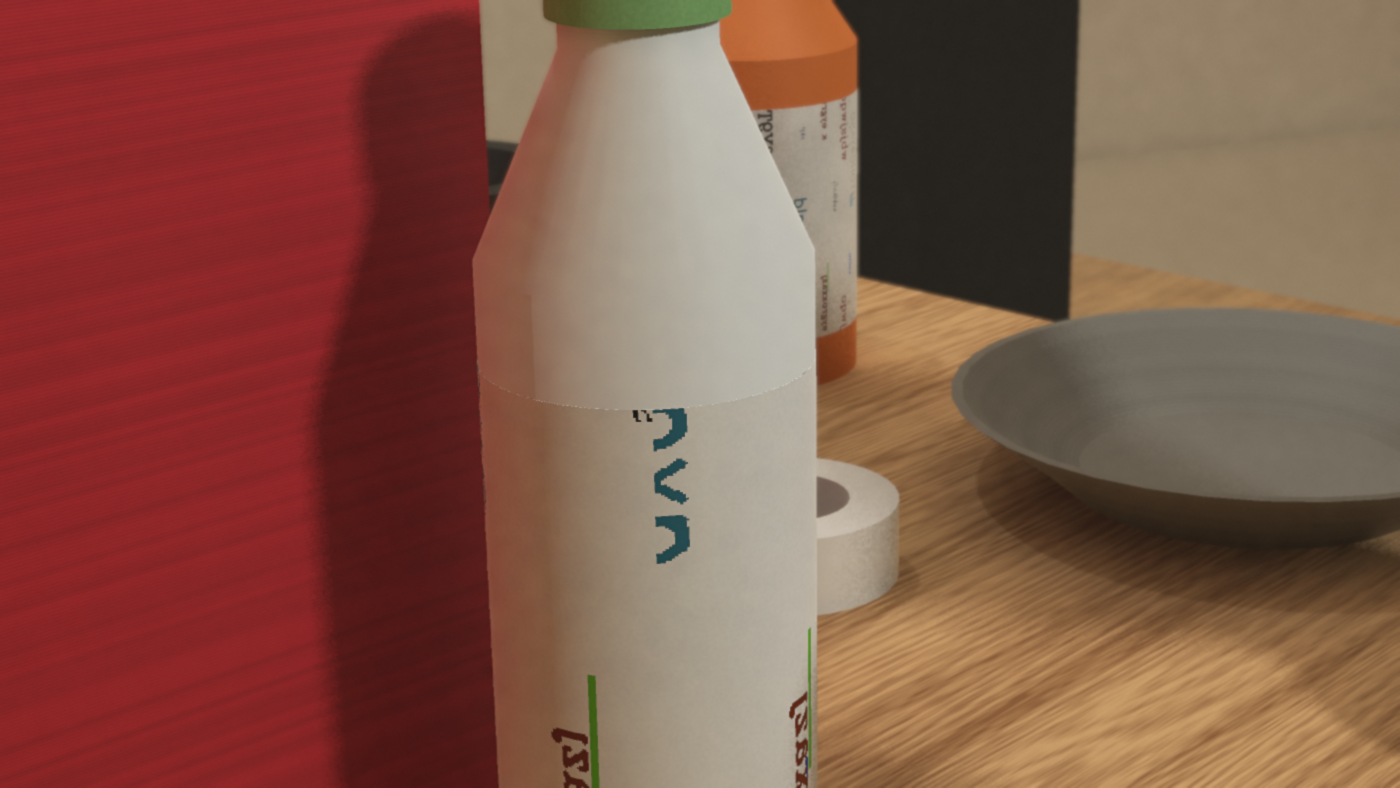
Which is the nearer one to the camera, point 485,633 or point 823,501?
point 485,633

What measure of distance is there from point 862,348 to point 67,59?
0.406m

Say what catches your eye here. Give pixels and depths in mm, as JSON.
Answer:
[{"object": "plate", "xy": [1205, 420], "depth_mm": 655}]

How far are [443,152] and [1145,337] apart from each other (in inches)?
12.49

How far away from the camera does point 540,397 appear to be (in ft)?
1.225

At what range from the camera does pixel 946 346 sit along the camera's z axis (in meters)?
0.737

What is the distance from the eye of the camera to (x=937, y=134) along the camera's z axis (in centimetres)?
179.4

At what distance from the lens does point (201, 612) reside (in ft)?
1.312

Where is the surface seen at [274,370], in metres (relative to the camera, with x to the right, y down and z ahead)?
(-0.071, -0.004, 0.399)

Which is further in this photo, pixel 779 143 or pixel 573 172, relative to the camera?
pixel 779 143

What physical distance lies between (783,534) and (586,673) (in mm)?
39

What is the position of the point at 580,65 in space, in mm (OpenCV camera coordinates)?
(-19, -51, 369)

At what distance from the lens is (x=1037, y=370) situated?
0.657m

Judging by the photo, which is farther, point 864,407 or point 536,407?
point 864,407

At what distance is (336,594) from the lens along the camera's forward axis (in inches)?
16.47

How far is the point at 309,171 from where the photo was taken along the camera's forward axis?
0.394 m

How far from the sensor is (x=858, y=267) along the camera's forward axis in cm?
185.3
